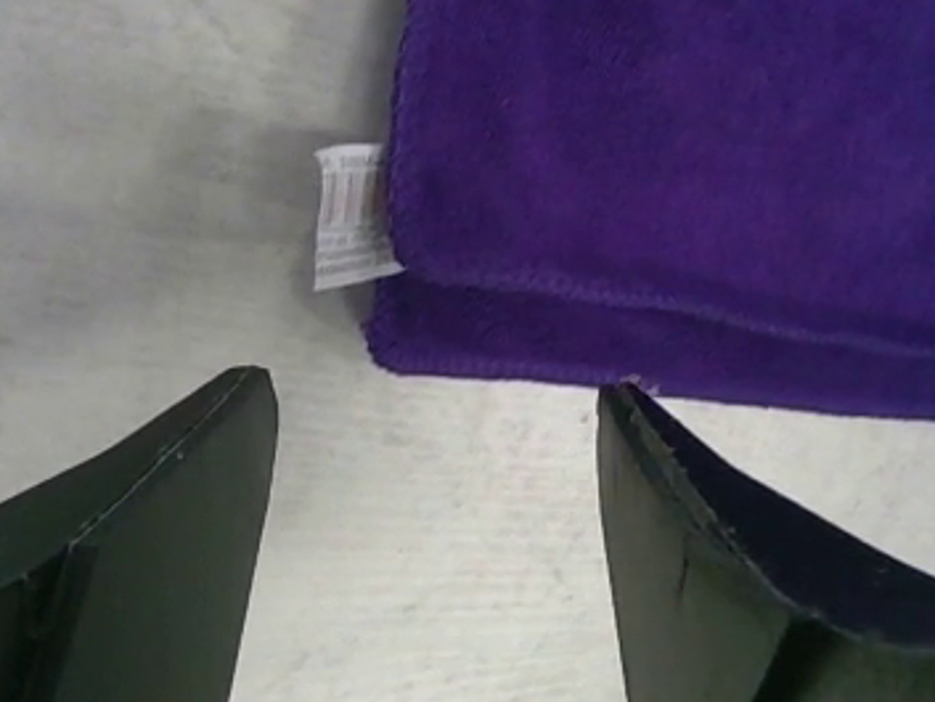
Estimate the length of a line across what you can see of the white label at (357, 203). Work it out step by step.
True span ≈ 2.5 cm
Opposite edges: (357, 147), (357, 282)
Span in the image = 282 − 147 = 135 px
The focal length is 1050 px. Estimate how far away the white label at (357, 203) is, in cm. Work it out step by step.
Depth = focal length × true span ÷ span in the image = 1050 × 2.5 ÷ 135 = 19.4 cm
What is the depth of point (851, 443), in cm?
31.2
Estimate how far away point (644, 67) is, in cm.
20.6
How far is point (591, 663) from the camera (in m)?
0.29
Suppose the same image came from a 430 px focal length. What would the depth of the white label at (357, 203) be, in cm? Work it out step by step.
Depth = focal length × true span ÷ span in the image = 430 × 2.5 ÷ 135 = 8.0 cm
